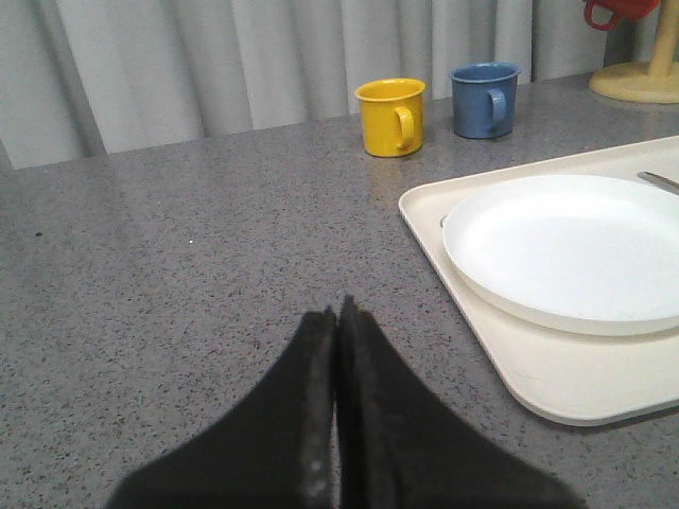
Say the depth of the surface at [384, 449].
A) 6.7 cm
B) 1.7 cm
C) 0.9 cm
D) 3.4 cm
A

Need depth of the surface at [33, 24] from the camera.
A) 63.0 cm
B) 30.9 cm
A

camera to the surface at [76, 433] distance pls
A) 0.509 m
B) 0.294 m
B

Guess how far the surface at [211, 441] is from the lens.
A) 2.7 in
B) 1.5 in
A

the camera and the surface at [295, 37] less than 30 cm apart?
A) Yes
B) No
B

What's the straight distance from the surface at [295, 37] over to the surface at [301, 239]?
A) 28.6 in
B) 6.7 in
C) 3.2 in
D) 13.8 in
D

